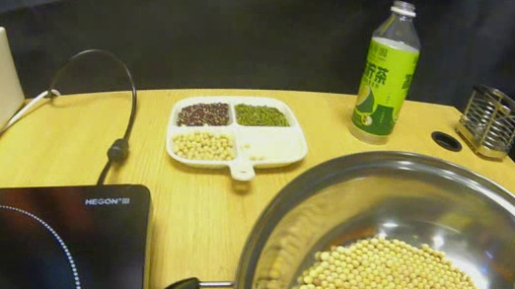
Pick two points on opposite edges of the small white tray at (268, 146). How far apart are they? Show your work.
Physical size: about 15.5 cm
Opposite edges: (165, 138), (304, 138)
Apparent size = 304 - 165 = 139 px
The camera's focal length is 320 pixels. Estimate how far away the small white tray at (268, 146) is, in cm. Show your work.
Distance from the camera = focal length * physical size / apparent size = 320 * 15.5 / 139 = 35.7 cm
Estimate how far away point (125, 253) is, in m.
0.179
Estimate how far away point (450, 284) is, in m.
0.186
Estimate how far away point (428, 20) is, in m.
0.471
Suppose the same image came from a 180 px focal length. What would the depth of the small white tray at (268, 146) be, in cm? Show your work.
Distance from the camera = focal length * physical size / apparent size = 180 * 15.5 / 139 = 20.1 cm
